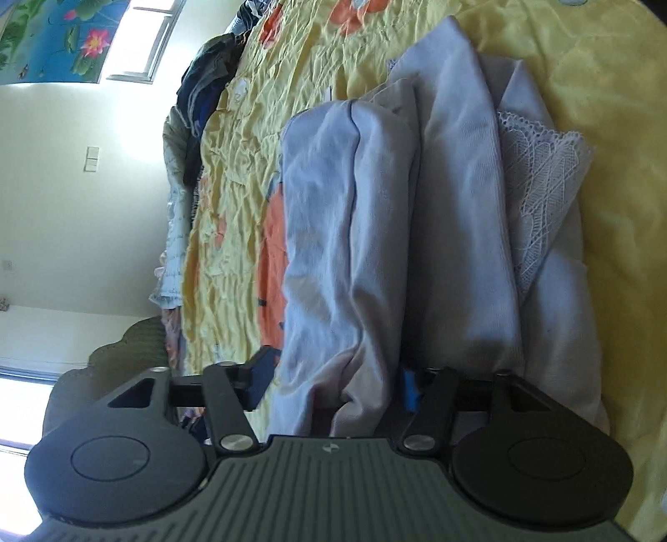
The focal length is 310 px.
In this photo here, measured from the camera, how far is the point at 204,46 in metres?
0.61

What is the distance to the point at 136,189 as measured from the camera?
1.80m

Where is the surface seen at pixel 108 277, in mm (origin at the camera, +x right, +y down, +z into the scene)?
(-1679, -29, 1936)

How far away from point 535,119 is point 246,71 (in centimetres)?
61.3

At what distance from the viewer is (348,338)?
0.12 metres

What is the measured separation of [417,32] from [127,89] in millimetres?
2223

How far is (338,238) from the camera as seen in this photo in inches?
5.67

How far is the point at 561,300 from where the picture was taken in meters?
0.08

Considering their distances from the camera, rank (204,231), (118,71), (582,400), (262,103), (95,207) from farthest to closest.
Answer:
(95,207) > (118,71) > (204,231) > (262,103) > (582,400)

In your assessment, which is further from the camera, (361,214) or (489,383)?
(361,214)

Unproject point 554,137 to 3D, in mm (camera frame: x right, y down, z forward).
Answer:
(80, -51, 80)

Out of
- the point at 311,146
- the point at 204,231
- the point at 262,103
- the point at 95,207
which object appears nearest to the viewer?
the point at 311,146

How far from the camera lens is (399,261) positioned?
0.11 meters

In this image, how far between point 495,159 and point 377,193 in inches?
1.93

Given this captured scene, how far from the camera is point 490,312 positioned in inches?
3.98

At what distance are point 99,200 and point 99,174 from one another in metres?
0.19

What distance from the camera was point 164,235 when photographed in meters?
2.04

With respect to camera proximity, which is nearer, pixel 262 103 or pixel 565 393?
pixel 565 393

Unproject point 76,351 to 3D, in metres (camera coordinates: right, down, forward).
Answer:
(-1.796, 0.501, 1.629)

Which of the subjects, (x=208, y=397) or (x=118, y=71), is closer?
(x=208, y=397)

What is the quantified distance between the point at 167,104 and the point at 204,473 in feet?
7.50

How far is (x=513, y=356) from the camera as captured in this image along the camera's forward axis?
9.2 cm
